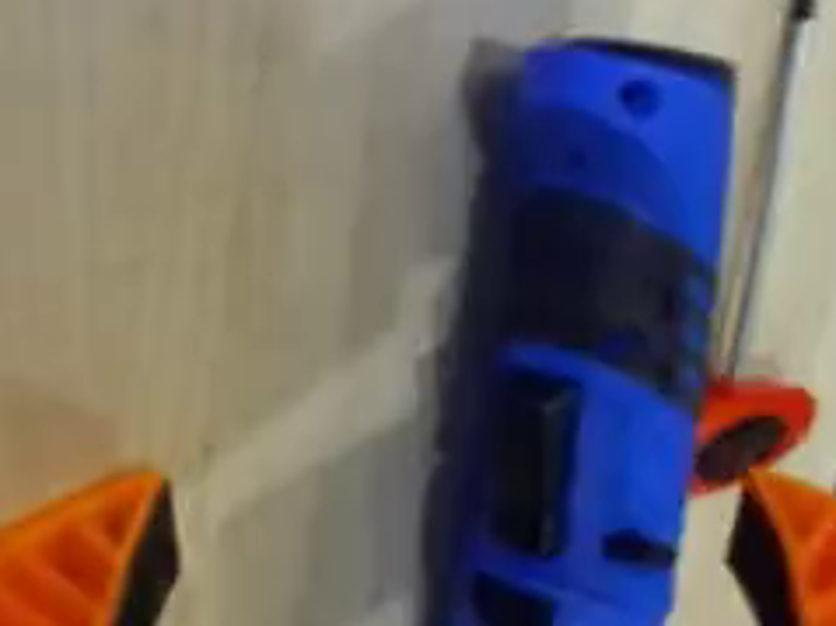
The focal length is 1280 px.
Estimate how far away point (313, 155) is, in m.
0.19
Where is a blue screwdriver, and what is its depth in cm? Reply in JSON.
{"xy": [613, 120], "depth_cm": 19.5}
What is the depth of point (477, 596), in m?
0.23
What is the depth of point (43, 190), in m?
0.16
